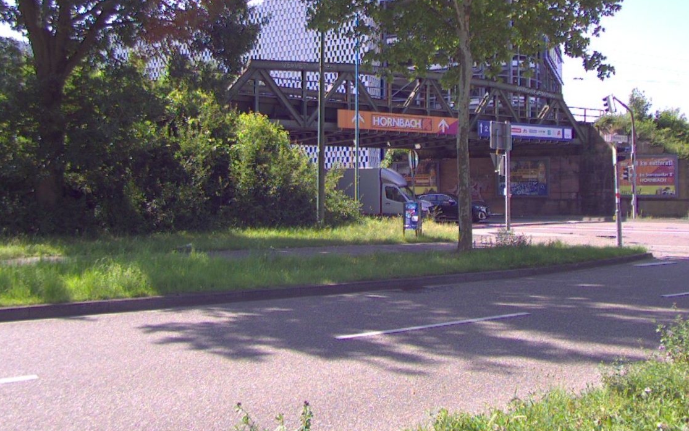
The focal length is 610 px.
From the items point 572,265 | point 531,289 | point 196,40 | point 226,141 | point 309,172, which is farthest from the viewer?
point 226,141

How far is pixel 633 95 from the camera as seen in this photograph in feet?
153

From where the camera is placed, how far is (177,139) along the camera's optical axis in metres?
23.1

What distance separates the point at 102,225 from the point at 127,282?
38.8 ft

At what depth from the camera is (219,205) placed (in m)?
21.8

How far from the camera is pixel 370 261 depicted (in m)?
12.8

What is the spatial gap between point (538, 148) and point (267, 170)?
30641 mm

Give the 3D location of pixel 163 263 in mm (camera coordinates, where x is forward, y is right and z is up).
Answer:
(11202, -3371, -849)

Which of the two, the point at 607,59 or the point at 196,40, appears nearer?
the point at 607,59

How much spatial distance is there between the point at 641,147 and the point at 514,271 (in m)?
36.1

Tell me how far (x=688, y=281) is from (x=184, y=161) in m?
16.8

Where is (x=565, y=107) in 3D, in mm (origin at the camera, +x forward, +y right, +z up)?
(44713, 16036, 7602)

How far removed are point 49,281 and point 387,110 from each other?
1155 inches

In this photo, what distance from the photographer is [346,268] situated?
11406 millimetres

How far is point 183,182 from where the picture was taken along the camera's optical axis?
21.7 meters

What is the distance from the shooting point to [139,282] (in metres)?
8.99

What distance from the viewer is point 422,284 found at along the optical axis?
36.1 ft

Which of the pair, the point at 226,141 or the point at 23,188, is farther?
the point at 226,141

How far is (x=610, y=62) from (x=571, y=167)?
30621 millimetres

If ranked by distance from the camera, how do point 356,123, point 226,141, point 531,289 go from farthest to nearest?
1. point 356,123
2. point 226,141
3. point 531,289

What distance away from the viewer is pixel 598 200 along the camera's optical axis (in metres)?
44.9

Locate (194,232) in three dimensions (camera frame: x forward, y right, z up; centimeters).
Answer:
(2018, -501, -52)
